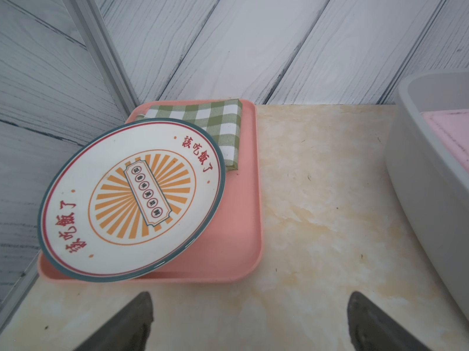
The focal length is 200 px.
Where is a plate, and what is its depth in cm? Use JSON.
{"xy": [132, 197], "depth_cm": 23.0}
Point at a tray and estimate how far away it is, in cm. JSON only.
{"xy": [229, 243], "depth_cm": 20.4}
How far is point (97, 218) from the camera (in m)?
0.217
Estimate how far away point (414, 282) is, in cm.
17.9
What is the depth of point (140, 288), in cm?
18.1
